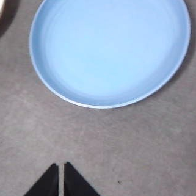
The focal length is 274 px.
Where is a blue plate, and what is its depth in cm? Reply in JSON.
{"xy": [110, 35], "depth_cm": 37.1}
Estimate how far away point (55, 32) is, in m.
0.389
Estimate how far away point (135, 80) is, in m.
0.345
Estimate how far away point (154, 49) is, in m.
0.349
